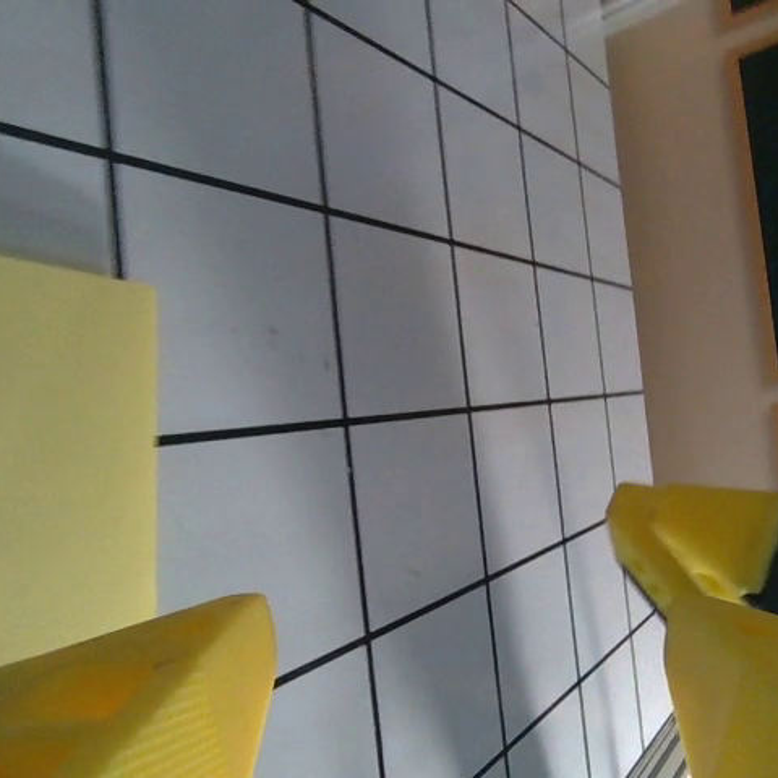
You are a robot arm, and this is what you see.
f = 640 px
Operator: In this picture, the yellow paper @ (47, 347) is left of the gripper or right?
Robot: To center on the yellow paper @ (47, 347), the arm must translate left.
Operator: What is the remaining forward travel for the fingers to reach the yellow paper @ (47, 347)?
Robot: The forward distance from the fingertips along the gripper's pointing direction to the yellow paper @ (47, 347) is 11.4 centimeters.
